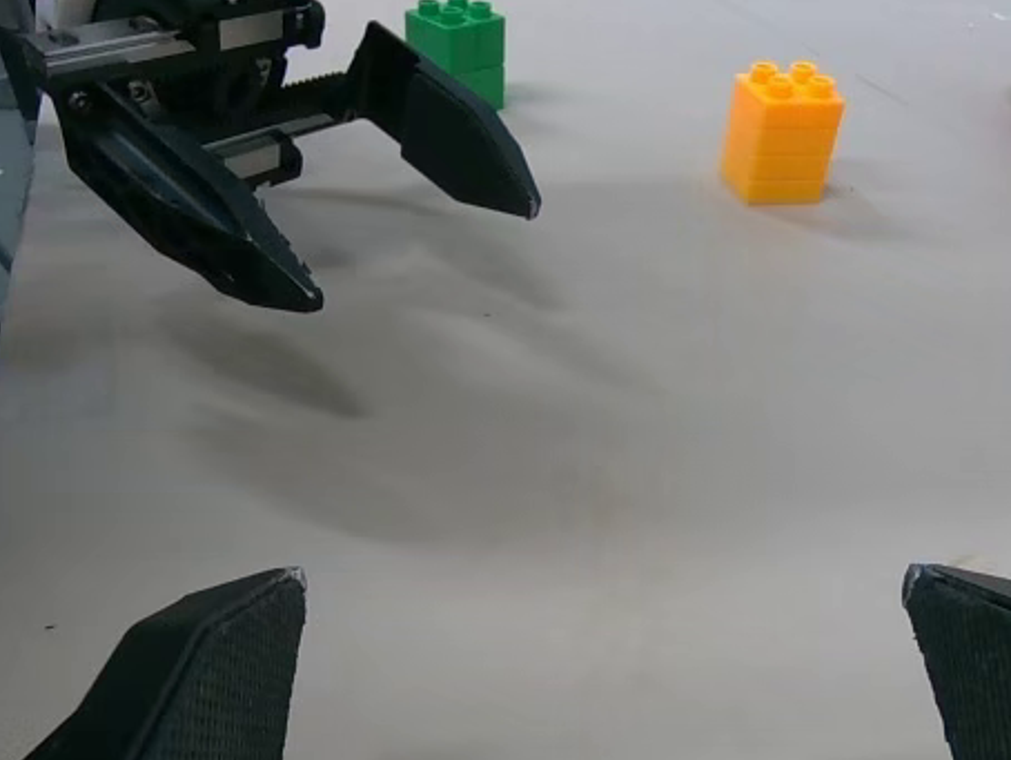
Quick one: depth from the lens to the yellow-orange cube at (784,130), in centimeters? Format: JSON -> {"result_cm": 31.4}
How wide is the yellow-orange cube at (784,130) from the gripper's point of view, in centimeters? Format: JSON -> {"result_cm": 4.1}
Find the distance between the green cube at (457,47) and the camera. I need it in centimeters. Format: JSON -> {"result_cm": 36.0}
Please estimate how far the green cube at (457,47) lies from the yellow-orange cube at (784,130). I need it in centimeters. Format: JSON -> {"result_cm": 14.0}
